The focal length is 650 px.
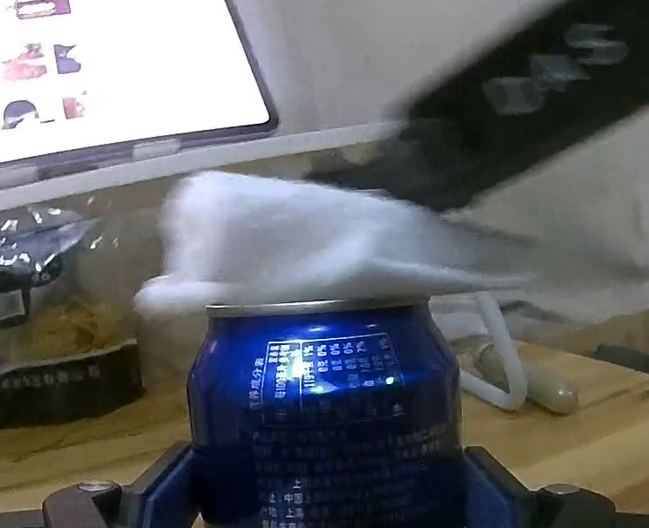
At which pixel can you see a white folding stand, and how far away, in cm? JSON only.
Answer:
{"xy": [67, 184], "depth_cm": 33.2}

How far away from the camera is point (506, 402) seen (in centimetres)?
44.8

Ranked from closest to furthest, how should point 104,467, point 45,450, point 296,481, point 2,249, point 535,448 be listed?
point 296,481
point 535,448
point 104,467
point 45,450
point 2,249

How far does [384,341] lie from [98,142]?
0.956 feet

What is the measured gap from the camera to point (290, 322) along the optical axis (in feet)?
0.404

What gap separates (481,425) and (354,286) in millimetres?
351

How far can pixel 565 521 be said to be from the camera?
88mm

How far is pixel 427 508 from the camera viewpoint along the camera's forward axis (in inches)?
4.61

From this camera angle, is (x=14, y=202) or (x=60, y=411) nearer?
(x=14, y=202)

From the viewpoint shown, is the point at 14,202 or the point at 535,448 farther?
the point at 535,448

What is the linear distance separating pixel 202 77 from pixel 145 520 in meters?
0.349

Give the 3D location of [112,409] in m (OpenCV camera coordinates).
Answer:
(-0.225, 0.153, 0.657)

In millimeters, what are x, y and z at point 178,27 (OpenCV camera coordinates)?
(-99, -162, 418)

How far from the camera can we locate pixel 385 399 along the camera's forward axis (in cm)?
11.5

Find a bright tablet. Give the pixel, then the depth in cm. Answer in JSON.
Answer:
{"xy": [66, 59], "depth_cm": 37.7}

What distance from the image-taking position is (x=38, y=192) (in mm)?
328

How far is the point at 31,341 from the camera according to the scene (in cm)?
64.1

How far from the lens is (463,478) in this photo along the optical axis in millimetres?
126

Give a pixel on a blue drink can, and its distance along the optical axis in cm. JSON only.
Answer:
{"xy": [323, 460], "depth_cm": 11.2}

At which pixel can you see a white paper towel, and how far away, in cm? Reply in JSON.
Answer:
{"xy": [302, 248], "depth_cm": 12.3}

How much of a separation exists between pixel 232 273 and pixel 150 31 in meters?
0.338
